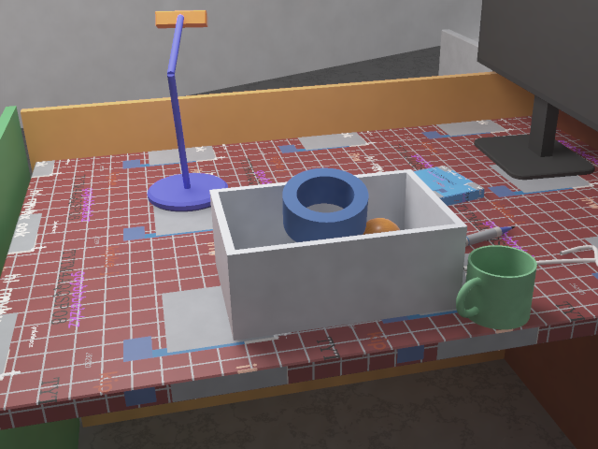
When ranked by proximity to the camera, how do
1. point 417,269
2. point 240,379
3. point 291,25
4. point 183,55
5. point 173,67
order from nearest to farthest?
point 240,379 < point 417,269 < point 173,67 < point 183,55 < point 291,25

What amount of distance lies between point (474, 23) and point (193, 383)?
5538 mm

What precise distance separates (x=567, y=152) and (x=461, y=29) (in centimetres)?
462.2

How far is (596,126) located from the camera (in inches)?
46.29

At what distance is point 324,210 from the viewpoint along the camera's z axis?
3.422 feet

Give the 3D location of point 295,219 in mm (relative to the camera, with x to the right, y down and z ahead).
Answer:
(-4, -7, 904)

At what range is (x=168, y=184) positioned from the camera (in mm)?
1288

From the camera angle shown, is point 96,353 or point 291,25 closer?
point 96,353

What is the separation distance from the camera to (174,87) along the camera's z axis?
1.136 m

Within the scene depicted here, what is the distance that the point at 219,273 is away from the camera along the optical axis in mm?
1004

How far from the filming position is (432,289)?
91.0cm

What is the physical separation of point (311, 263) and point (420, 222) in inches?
8.94

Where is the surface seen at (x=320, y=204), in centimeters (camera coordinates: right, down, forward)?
(3.2, -2.9, 103.7)

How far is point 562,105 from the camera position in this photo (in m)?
1.276

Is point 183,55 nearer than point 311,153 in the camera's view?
No

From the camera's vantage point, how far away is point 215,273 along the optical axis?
1.029 m

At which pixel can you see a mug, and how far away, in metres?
(496, 292), 0.866 metres

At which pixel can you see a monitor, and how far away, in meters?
(547, 68), 1.320 meters

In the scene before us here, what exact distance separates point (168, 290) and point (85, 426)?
944 mm
